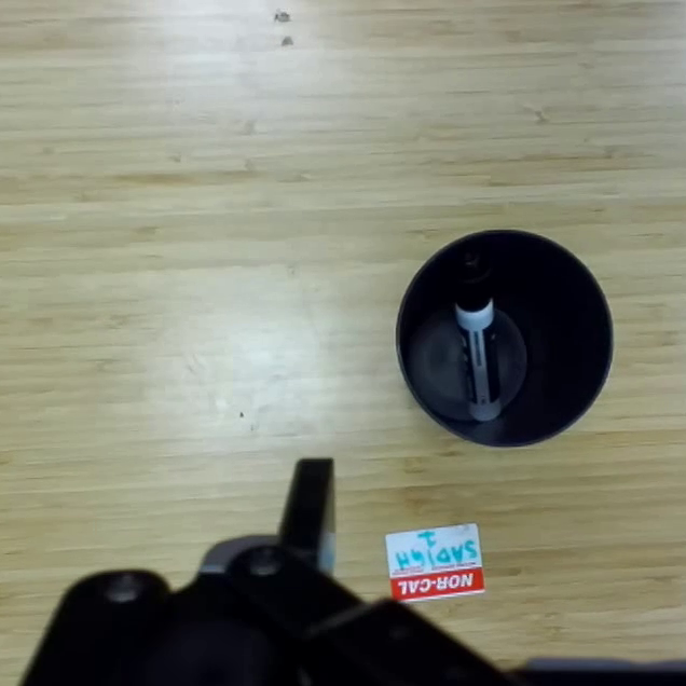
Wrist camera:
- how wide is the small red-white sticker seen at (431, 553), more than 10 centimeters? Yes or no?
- no
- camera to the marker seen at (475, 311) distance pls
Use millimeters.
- approx. 347 millimeters
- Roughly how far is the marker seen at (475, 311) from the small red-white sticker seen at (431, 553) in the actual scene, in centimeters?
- approx. 15.6 centimeters
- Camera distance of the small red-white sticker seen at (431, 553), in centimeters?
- approx. 43.9 centimeters
